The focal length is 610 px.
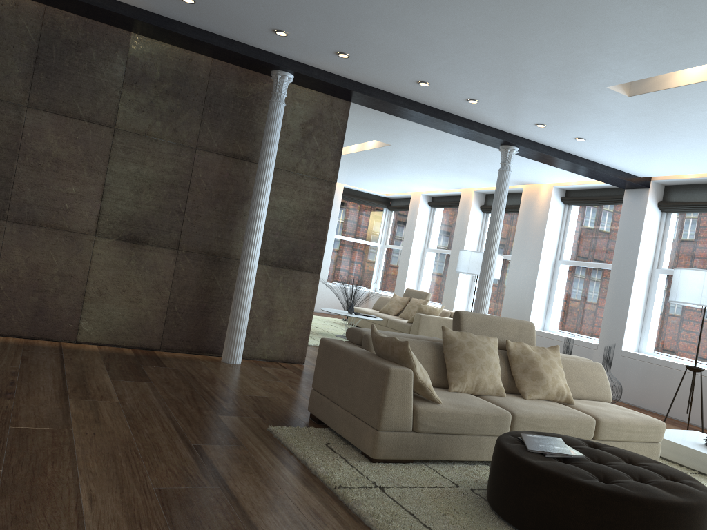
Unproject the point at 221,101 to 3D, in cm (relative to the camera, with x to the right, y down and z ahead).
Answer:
(-130, -161, 604)

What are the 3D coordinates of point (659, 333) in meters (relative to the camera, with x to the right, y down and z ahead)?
(4.09, 0.92, 8.17)

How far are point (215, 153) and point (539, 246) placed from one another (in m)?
5.91

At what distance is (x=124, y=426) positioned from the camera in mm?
3496

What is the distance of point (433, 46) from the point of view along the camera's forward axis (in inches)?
195

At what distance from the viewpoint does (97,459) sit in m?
2.93

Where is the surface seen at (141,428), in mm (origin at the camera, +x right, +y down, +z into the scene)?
(-1213, 937, 3499)

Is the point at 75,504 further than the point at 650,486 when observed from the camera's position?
No

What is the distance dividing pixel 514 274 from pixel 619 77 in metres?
5.71

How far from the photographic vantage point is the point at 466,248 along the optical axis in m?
11.7

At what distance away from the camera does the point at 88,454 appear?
2971 mm

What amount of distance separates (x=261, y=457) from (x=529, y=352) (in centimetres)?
233

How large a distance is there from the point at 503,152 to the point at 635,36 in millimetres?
3238

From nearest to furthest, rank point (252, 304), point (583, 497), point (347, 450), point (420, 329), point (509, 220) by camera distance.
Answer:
point (583, 497)
point (347, 450)
point (252, 304)
point (420, 329)
point (509, 220)

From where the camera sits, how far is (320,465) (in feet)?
11.0

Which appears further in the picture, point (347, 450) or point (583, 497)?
point (347, 450)

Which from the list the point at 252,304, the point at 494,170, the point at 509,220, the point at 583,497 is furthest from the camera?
the point at 509,220

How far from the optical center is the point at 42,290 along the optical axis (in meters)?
5.45

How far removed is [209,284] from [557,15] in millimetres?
3934

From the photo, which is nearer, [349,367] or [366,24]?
[349,367]

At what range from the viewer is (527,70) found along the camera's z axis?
5.11 meters

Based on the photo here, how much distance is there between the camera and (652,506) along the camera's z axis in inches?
104

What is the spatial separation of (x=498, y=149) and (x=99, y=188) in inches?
195
